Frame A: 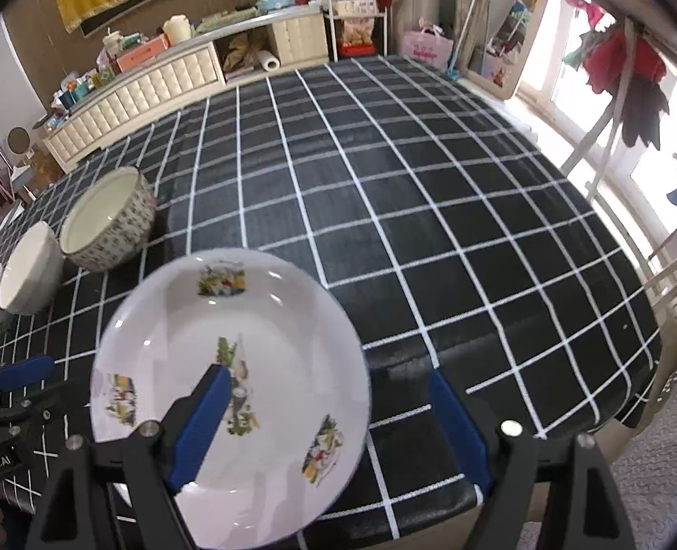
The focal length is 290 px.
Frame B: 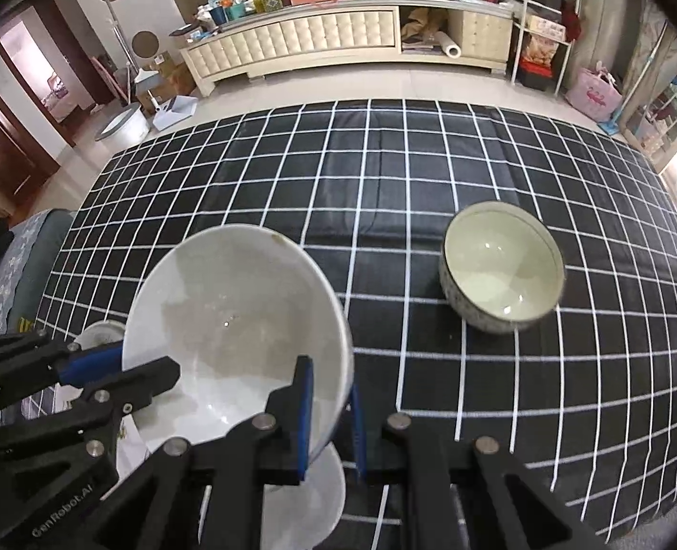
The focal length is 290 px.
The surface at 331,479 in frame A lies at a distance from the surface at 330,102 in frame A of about 0.37 m.
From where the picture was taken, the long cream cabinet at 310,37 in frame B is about 1.04 m away.
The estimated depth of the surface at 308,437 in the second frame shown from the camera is 0.08 m.
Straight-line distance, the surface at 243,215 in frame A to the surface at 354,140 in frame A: 0.13 m.
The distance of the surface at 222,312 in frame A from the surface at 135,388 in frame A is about 0.08 m.
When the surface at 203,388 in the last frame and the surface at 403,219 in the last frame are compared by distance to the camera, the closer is the surface at 203,388 in the last frame.
